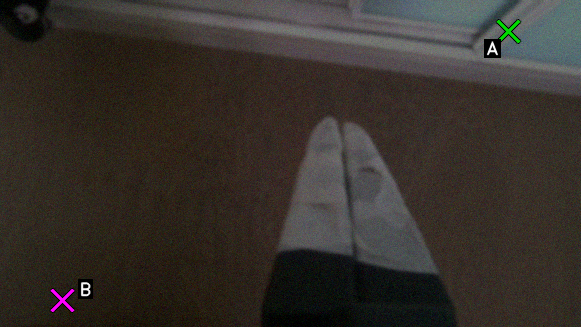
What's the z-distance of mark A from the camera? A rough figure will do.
About 45cm.
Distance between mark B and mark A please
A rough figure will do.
About 79cm.
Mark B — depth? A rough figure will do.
About 60cm.
